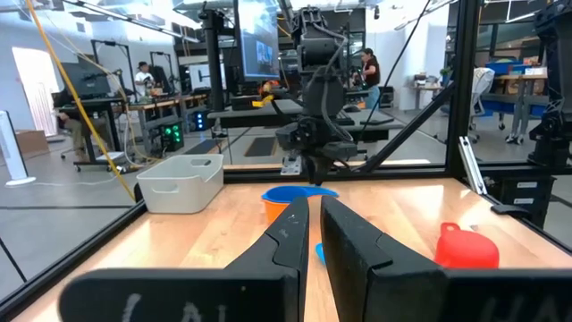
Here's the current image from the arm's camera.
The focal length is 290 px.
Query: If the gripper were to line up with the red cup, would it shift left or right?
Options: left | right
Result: right
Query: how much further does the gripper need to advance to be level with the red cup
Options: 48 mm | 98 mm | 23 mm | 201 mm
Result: 201 mm
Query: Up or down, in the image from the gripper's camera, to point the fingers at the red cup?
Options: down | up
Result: down
